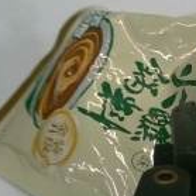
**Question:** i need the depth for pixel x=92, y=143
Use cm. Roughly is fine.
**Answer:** 15 centimeters

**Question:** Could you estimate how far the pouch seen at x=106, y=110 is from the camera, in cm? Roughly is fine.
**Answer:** 16 centimeters

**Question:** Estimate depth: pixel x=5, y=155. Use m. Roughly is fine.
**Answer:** 0.18 meters

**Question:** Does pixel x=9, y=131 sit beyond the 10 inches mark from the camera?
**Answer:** no

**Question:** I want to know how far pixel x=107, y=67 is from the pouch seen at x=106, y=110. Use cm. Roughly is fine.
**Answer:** 3 centimeters

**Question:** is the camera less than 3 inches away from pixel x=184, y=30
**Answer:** no

